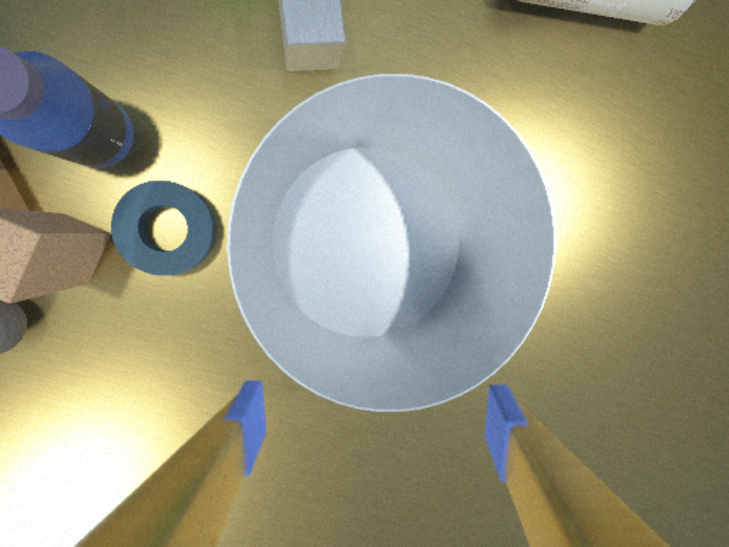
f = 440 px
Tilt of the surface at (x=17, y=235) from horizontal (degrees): 1 degree
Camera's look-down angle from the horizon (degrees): 79 degrees
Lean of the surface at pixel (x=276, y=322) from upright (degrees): 10 degrees
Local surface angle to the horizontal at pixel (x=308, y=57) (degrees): 90 degrees
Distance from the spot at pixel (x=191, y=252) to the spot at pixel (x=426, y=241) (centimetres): 17 centimetres
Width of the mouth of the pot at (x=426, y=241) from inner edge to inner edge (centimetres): 18 centimetres
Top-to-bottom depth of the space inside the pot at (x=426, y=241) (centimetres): 10 centimetres
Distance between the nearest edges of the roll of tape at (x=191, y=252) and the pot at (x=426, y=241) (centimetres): 3 centimetres
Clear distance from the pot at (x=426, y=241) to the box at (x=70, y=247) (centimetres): 9 centimetres
